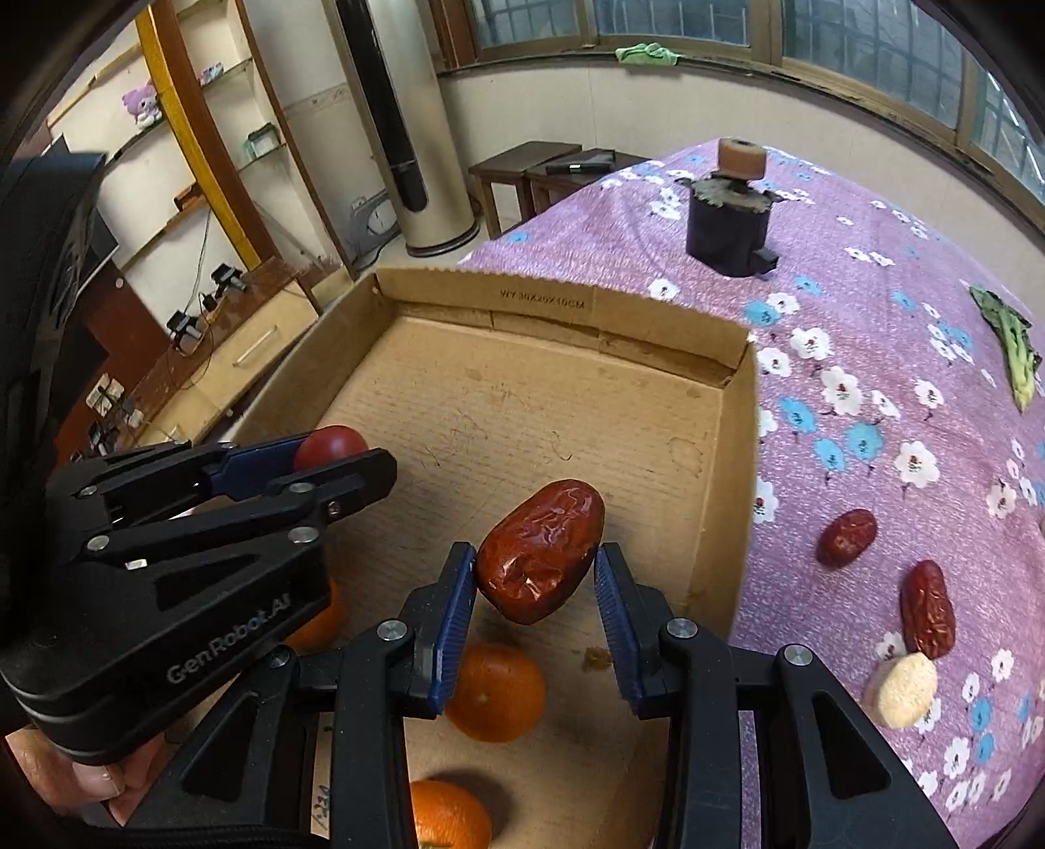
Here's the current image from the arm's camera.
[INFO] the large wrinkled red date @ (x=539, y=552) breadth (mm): 29
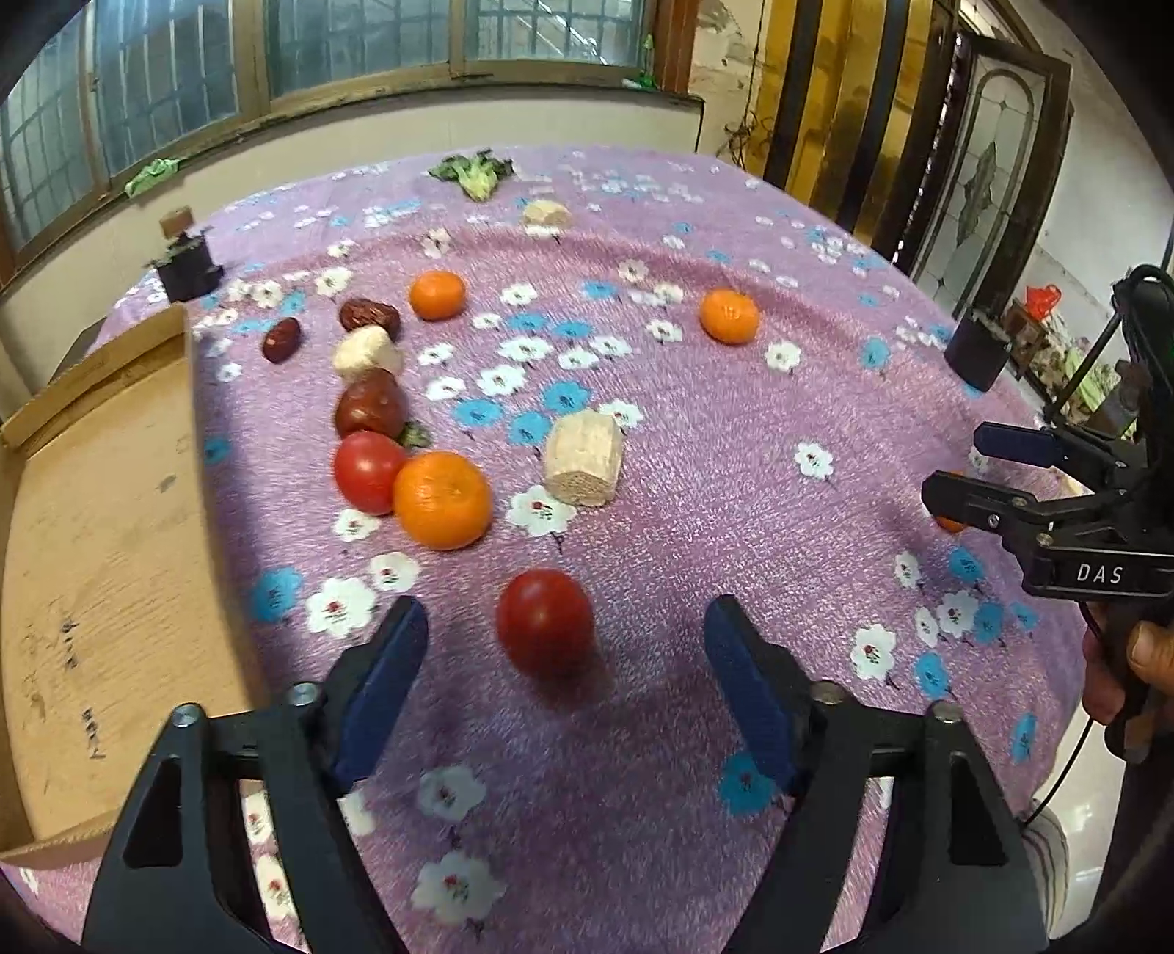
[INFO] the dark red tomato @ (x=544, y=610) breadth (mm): 27
